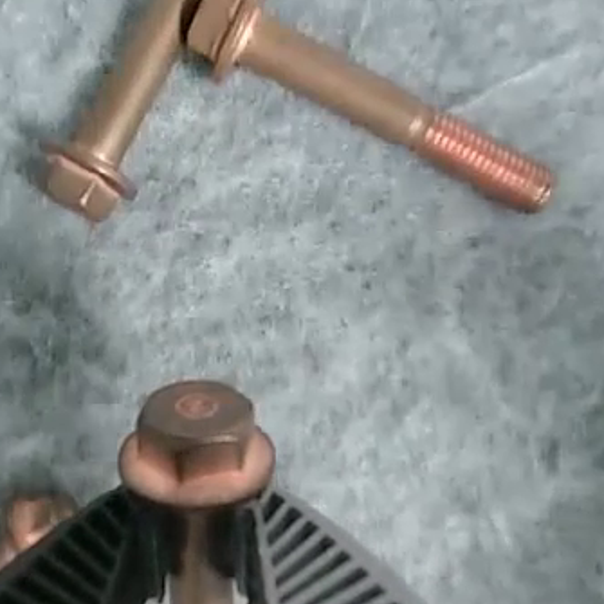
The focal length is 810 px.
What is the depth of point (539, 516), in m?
0.163
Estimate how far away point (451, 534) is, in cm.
16.3
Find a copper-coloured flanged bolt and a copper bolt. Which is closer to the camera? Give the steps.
Copper-coloured flanged bolt: at (197, 457), depth ≈ 11.5 cm
Copper bolt: at (233, 33), depth ≈ 14.9 cm
Compare the depths: 11.5 < 14.9
Answer: copper-coloured flanged bolt
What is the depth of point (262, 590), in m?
0.102
